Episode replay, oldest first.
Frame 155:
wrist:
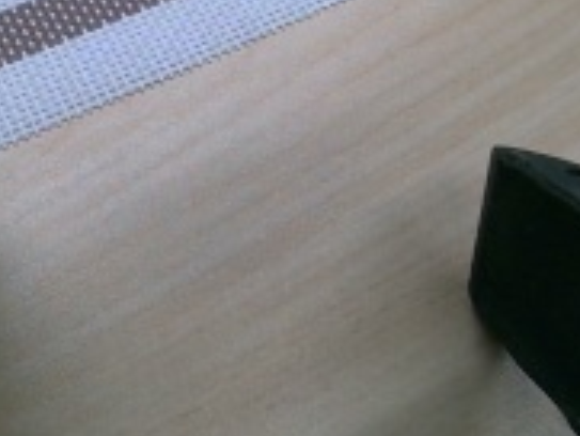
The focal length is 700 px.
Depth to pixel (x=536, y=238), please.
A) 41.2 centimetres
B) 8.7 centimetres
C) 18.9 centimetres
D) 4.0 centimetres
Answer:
B
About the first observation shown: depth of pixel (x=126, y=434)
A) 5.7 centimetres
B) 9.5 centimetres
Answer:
B
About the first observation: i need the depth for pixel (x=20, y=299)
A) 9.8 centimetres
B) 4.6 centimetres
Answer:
A
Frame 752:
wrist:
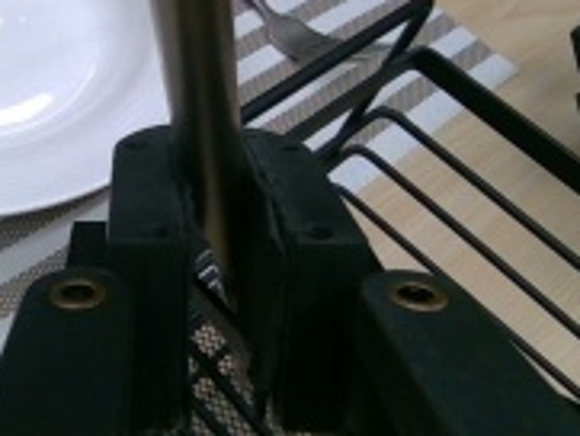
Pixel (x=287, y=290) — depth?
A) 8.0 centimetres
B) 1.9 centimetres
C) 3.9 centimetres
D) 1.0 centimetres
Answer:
A
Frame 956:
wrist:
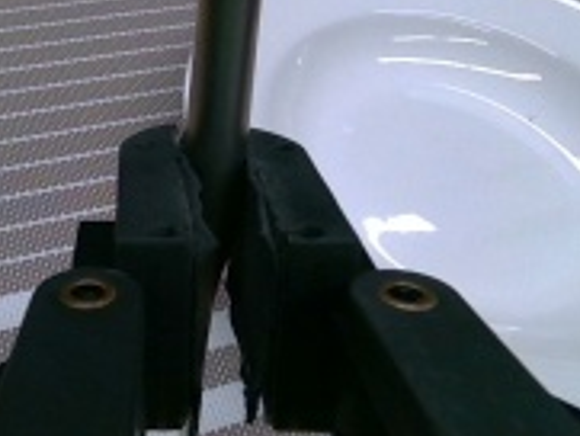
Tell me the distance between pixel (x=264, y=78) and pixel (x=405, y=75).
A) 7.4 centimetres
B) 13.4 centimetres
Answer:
A
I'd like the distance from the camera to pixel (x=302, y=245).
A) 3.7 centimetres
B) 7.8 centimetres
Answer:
B
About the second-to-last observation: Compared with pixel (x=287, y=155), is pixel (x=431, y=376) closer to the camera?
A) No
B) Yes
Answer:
B
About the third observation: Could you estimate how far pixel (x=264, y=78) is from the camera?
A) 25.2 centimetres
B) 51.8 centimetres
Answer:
A
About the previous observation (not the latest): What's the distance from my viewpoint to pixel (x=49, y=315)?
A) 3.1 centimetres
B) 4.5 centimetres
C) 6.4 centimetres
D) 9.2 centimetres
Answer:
C
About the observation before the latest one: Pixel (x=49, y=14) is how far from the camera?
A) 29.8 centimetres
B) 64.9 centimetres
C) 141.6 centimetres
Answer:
A
